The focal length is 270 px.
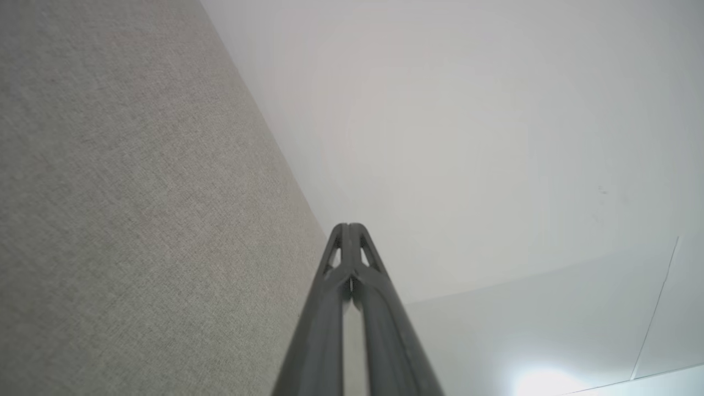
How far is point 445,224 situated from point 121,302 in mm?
661

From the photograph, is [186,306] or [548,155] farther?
[548,155]

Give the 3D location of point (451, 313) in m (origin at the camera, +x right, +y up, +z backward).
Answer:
(0.326, -0.405, -0.873)

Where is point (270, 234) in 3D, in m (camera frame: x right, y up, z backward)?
(-0.089, -0.050, -0.300)

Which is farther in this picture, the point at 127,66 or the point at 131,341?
the point at 127,66

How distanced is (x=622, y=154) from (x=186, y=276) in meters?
0.793

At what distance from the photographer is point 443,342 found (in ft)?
3.133

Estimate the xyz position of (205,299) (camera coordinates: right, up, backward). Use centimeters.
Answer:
(-10.7, -8.1, -19.7)

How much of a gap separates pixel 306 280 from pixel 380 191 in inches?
14.10

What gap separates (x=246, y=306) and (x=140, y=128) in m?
0.162

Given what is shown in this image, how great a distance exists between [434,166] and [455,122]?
0.346ft

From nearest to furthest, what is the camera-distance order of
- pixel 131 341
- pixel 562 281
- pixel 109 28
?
1. pixel 131 341
2. pixel 109 28
3. pixel 562 281

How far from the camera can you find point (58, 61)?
0.150 meters

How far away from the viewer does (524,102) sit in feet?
1.747

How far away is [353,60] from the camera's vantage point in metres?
0.520

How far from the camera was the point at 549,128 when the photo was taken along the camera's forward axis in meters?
0.551

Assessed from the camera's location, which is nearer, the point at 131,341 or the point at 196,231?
the point at 131,341

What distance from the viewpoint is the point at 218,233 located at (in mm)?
228

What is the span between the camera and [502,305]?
0.829 m

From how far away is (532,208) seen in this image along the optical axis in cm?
65.3

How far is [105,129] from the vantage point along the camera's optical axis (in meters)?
0.166

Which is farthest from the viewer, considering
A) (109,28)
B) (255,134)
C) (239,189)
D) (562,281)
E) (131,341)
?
(562,281)

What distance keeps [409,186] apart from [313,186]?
232mm
